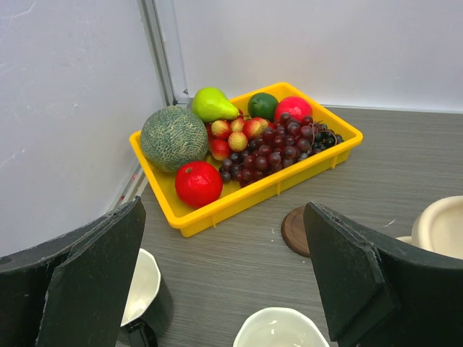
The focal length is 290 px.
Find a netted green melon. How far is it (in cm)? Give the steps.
Position in the image: (174, 134)
Edge pixels: (142, 151), (203, 125)
Size in the image = √((203 - 142)² + (151 - 125)²) = 66 px
Physical size ≈ 11.3 cm
Depth = focal length · physical size / size in the image = 290 · 11.3 / 66 = 49.7 cm
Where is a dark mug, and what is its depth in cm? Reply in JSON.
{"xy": [148, 312], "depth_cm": 27.9}
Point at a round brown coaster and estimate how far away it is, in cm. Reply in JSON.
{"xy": [293, 231], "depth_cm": 43.0}
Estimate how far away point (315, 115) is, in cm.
58.0
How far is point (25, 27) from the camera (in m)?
0.345
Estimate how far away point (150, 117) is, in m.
0.485
